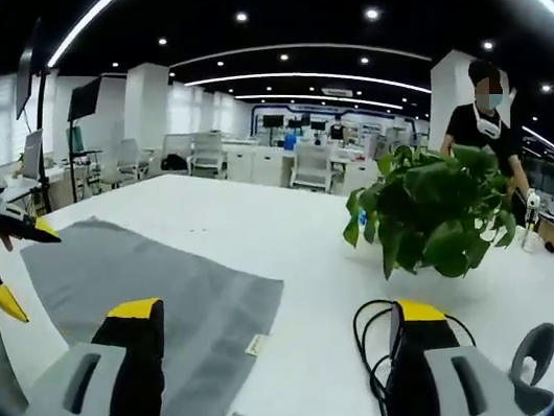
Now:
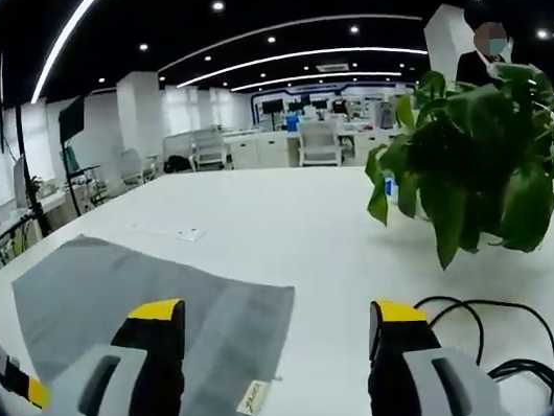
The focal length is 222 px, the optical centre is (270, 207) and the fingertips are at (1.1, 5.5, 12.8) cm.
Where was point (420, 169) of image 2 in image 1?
[385, 212]
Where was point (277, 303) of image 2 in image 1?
[271, 289]
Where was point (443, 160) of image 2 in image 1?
[402, 208]
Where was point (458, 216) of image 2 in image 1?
[397, 246]
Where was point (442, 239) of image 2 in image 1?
[387, 261]
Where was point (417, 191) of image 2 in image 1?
[376, 227]
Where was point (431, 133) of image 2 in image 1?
[396, 188]
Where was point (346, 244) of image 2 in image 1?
[323, 257]
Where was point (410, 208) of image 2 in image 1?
[371, 237]
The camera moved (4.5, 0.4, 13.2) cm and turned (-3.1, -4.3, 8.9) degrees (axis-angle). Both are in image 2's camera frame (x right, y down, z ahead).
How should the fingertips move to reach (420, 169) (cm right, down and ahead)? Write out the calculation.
Match in image 1: (385, 212)
Lens distortion: too large to triangulate
Depth ≈ 23.0 cm
Right of the camera ≈ 19.0 cm
Down from the camera ≈ -4.7 cm
Offset = (right, down, depth) - fingertips = (19.0, -4.7, 23.0) - (1.1, 5.5, 12.8) = (17.9, -10.2, 10.2) cm
Would closing now pinch that exact spot? no
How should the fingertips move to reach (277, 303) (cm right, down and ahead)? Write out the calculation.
Match in image 1: (271, 289)
Lens distortion: small
With the camera's turn undone = (271, 289) rotated by (3.1, 4.3, -8.9) degrees = (299, 274)
Parallax in y = 274 - 303 = -29 px
Pixels from centre = 274 - 207 = 67 px
Depth = (focal length * move down - pixels from centre * move ahead) / parallax = (222 * 0.4 - 67 * 13.2) / (-29) = (88.8 - 884.4) / (-29) = -795.6 / (-29) = 27.4 cm
Right of the camera ≈ 0.9 cm
Down from the camera ≈ 12.7 cm
Offset = (right, down, depth) - fingertips = (0.9, 12.7, 27.4) - (1.1, 5.5, 12.8) = (-0.2, 7.2, 14.6) cm
Would closing now pinch that exact spot? no
